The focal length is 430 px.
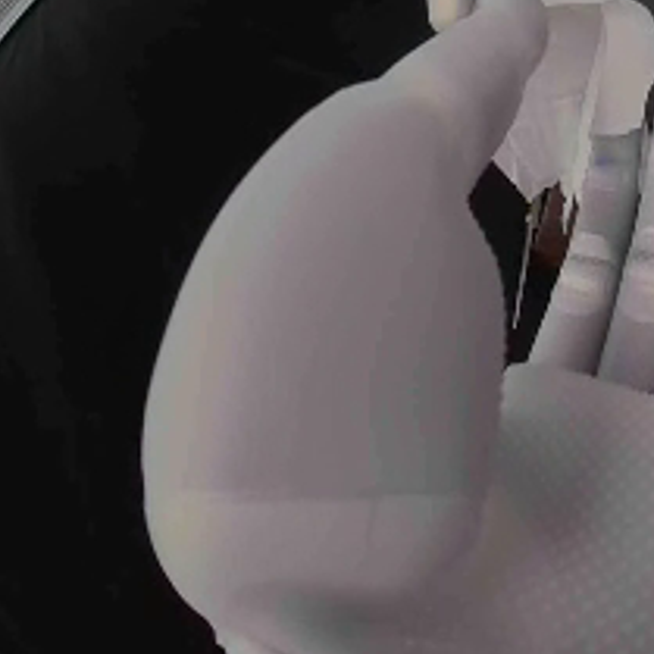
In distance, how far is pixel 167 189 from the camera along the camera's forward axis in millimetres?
973

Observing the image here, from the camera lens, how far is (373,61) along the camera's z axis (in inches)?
37.34

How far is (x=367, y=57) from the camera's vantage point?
3.123 feet

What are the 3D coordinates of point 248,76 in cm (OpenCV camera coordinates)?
(-21.8, -46.7, 99.3)

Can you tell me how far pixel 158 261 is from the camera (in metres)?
0.946

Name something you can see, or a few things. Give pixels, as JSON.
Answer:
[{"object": "mask", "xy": [583, 45]}]

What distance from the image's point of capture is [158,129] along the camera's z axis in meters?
1.007

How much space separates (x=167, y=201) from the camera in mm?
967

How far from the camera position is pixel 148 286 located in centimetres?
94.0

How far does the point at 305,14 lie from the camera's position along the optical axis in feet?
3.293
